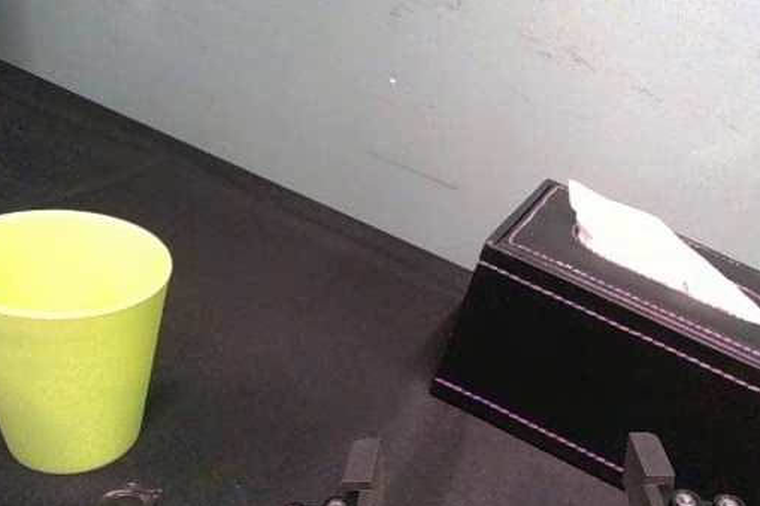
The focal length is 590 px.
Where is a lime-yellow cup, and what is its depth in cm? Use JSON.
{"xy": [75, 279], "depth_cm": 21.9}
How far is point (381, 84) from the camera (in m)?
0.67
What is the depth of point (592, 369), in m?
0.27
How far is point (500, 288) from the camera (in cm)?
27.1
